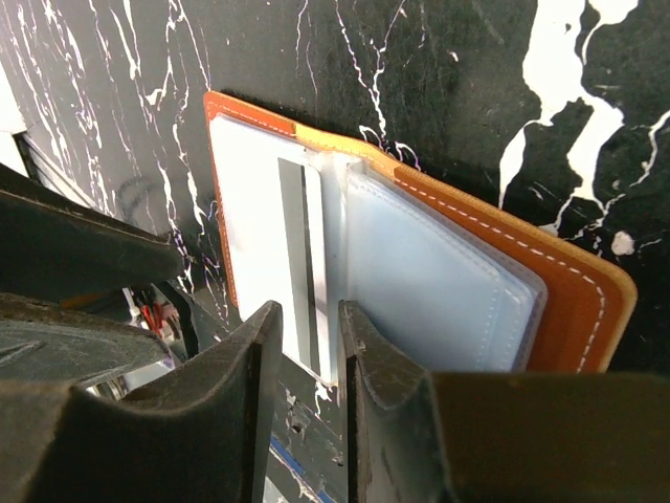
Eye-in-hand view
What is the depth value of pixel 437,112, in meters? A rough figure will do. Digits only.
0.11
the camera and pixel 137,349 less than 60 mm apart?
Nope.
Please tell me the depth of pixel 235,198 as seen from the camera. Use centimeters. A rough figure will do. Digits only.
17
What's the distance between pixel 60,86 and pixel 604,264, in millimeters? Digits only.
387
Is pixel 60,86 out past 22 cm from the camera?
Yep.
